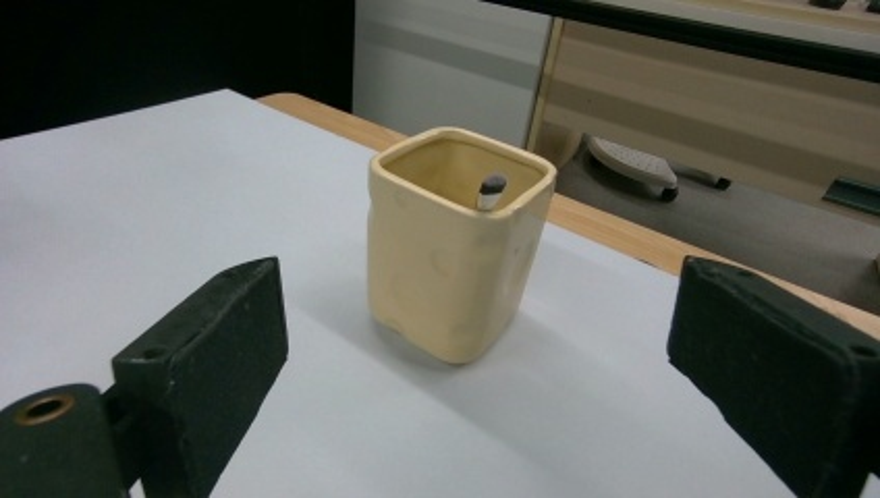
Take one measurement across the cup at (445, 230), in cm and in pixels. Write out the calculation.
True size: about 12.9 cm
Endpoints: (410, 340), (477, 133)
Size in pixels = sqrt((477 - 410)^2 + (340 - 133)^2) = 218 px
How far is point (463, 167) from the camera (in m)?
0.284
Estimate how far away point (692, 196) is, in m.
1.888
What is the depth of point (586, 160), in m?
2.059
